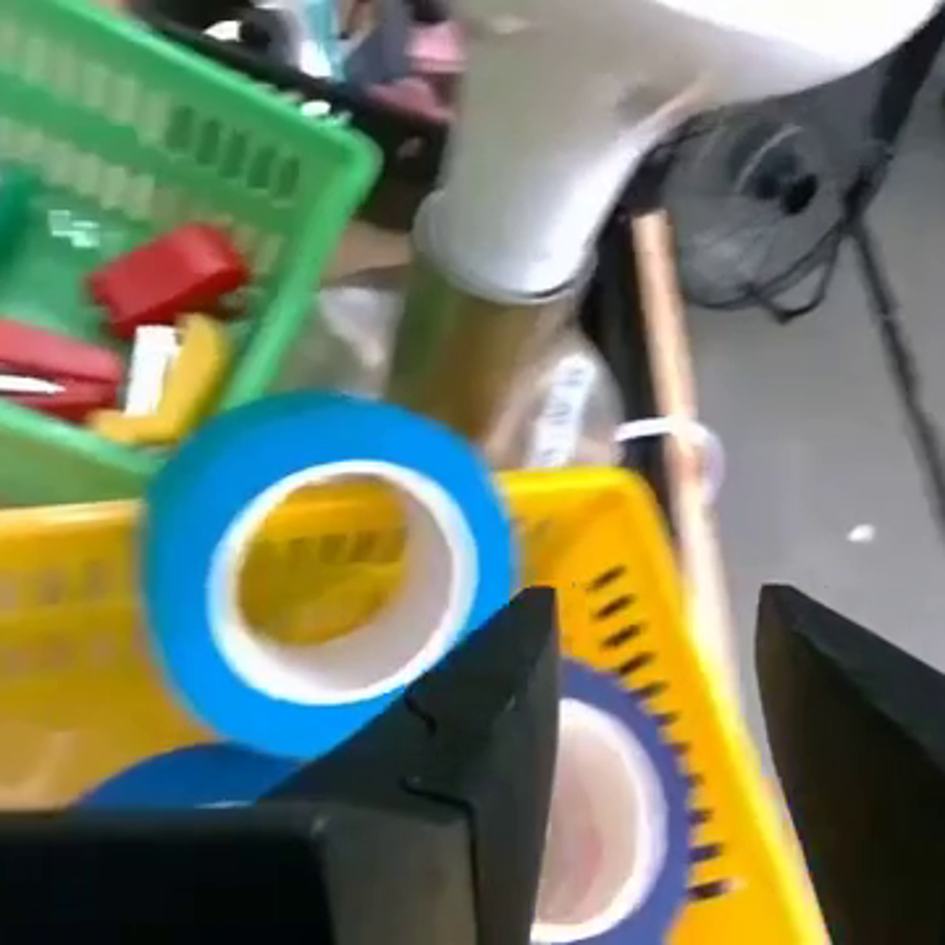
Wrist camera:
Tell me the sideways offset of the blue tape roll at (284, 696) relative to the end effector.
It's 6.0 cm to the left.
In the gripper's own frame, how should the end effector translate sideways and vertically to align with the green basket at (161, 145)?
Move 12.5 cm to the left and 5.9 cm up.
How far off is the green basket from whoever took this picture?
22.4 cm from the camera.
